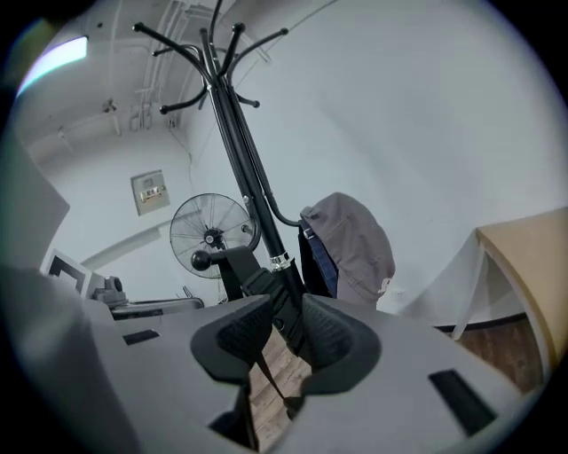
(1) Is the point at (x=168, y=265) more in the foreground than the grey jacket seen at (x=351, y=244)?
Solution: Nope
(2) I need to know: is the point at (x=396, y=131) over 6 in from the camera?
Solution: Yep
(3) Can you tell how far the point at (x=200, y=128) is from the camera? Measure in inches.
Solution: 50.1 in, roughly.
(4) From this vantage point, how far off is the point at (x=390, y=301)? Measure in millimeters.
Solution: Estimated at 650 mm.
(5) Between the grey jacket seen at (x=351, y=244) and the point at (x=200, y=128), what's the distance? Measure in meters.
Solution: 2.054 m or so.
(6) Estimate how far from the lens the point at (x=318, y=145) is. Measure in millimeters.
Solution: It's roughly 629 mm from the lens.
